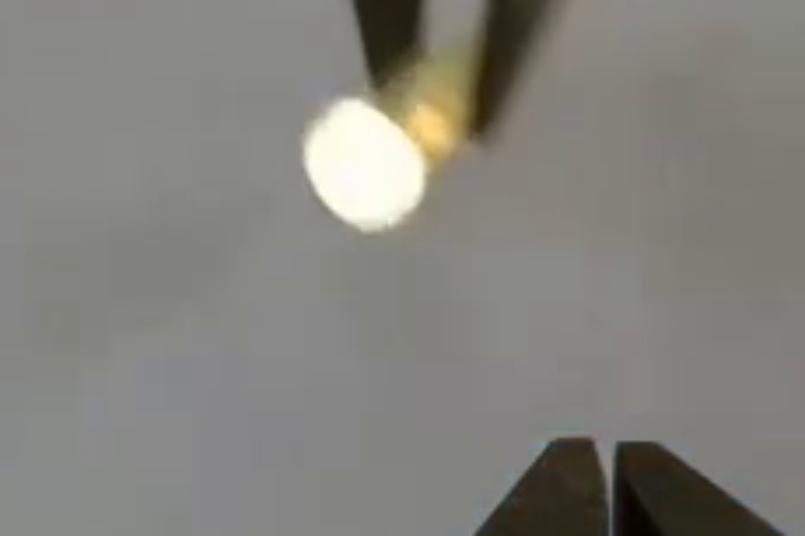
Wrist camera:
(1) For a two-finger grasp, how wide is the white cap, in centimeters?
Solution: About 3.0cm, judging by the image.
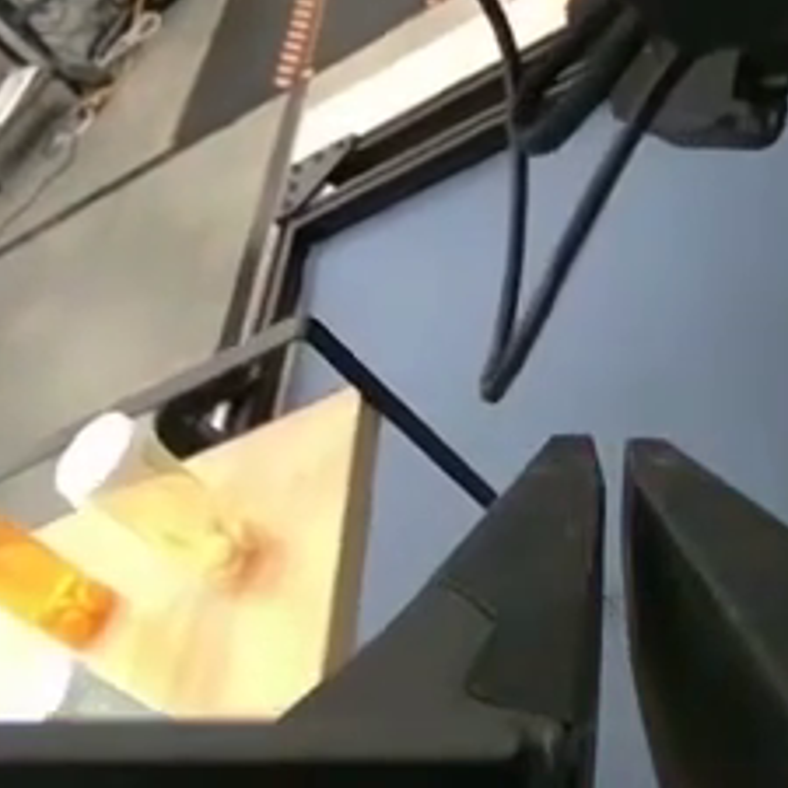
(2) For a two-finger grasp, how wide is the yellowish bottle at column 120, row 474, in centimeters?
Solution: About 2.5cm, judging by the image.
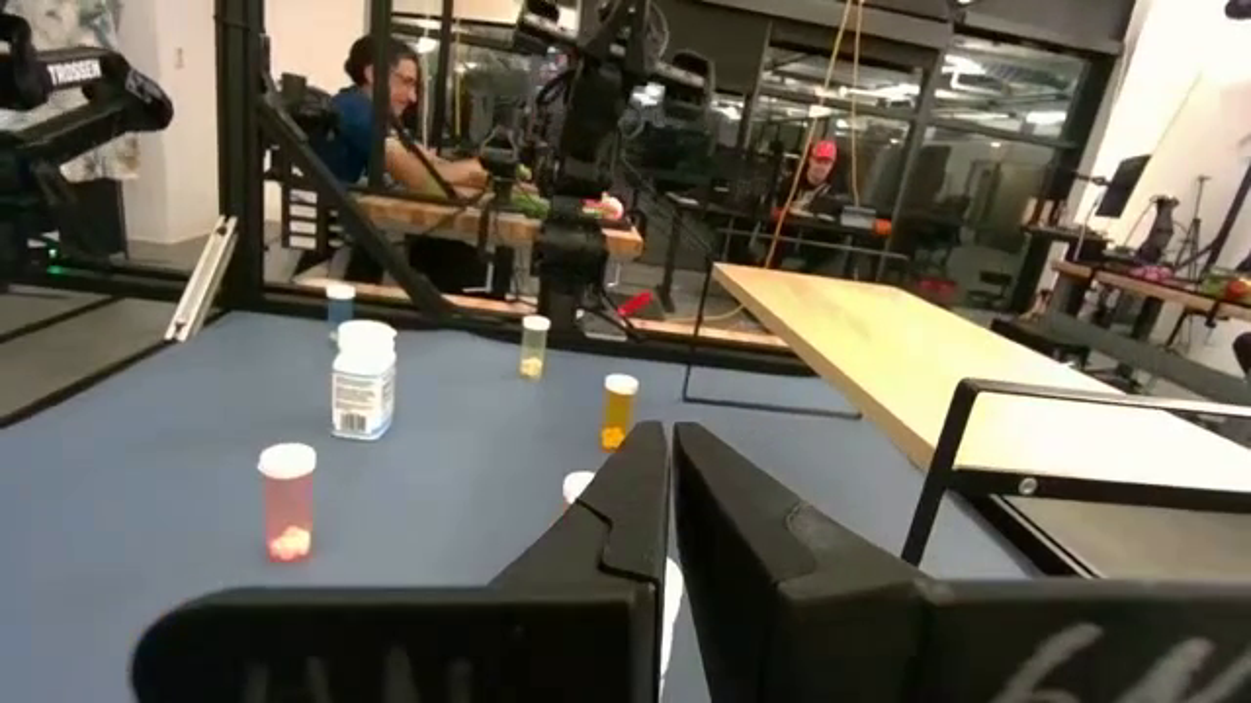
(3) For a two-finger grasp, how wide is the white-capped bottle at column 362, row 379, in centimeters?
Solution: About 4.3cm, judging by the image.
